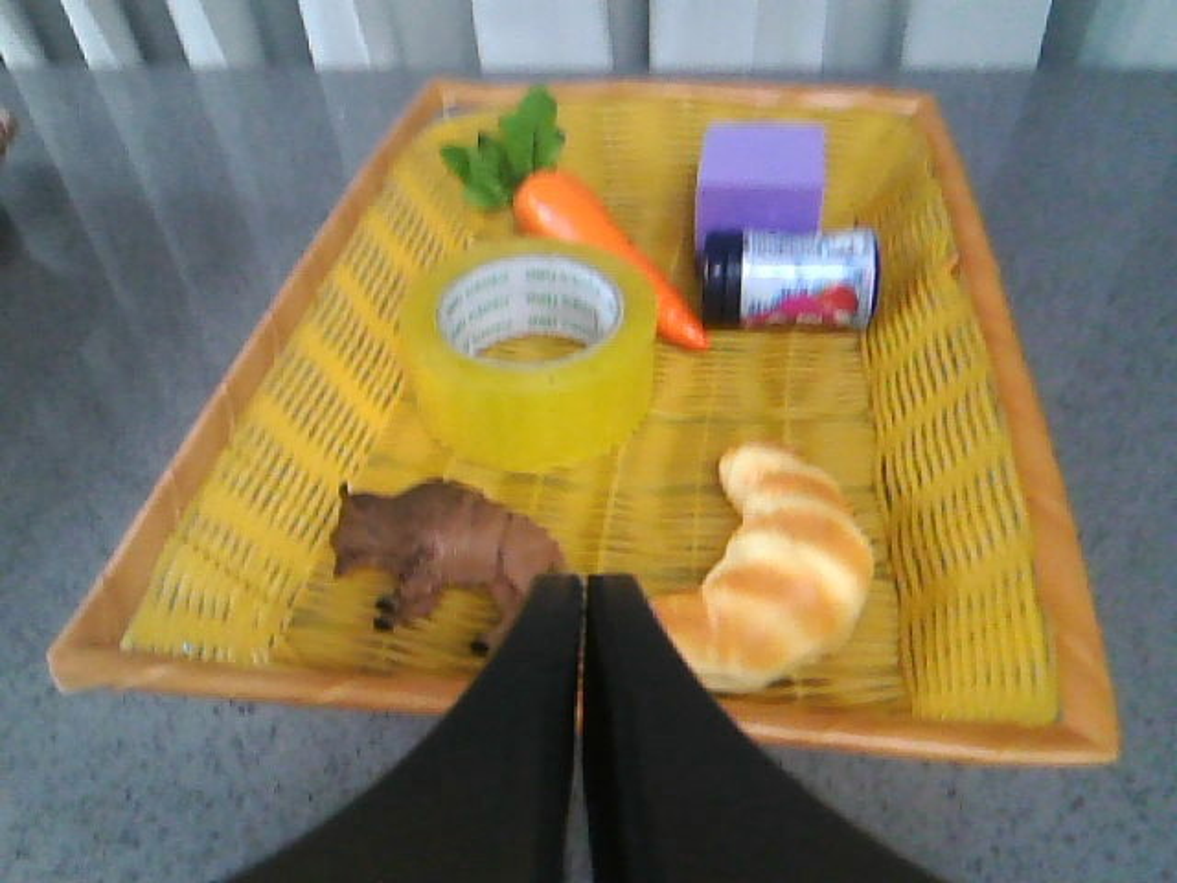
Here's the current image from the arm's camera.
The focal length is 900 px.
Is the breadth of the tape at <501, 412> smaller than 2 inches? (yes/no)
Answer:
No.
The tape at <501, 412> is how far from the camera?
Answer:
Looks like 35.9 centimeters.
